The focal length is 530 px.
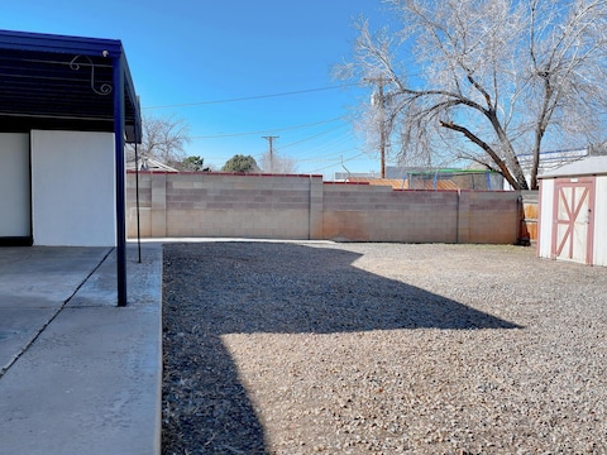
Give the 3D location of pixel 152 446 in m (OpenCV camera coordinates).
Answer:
(-0.68, 1.00, 2.43)

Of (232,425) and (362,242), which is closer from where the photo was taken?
(232,425)

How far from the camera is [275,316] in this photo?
19.4 feet

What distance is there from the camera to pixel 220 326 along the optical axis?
17.7 feet

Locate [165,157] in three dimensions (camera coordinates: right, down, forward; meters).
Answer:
(-10.82, -5.48, 41.90)

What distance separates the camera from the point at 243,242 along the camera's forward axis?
14.8m

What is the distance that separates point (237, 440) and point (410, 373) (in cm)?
161

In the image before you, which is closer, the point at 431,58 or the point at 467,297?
the point at 467,297

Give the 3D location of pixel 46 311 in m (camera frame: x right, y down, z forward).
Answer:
(-2.32, 0.76, 4.86)

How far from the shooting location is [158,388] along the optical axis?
10.3 feet

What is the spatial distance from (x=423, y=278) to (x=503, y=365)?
4.86 meters

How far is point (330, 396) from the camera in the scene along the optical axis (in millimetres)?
3610

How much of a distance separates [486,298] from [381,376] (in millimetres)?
3875

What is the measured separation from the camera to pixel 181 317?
5670 millimetres

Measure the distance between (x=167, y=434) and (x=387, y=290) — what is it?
528 cm

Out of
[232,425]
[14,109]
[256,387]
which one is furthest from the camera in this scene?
[14,109]

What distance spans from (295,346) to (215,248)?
846 cm

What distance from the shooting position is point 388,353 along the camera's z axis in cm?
460

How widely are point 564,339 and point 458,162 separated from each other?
52.2ft

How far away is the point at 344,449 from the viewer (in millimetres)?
2879

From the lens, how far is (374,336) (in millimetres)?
5150

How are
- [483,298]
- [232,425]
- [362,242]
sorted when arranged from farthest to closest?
[362,242], [483,298], [232,425]

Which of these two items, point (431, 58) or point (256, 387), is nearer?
point (256, 387)
